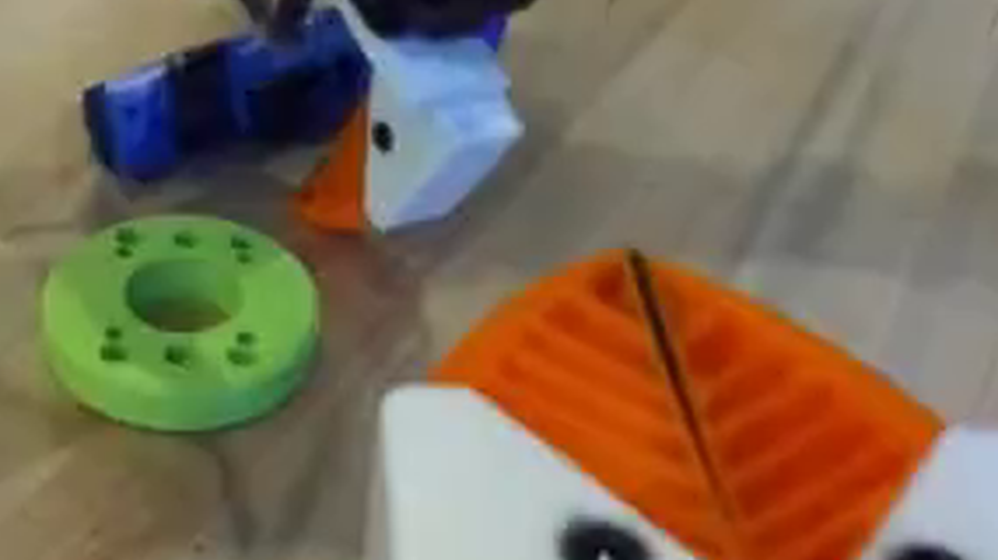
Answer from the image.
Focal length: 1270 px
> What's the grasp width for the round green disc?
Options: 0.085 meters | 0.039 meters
0.085 meters
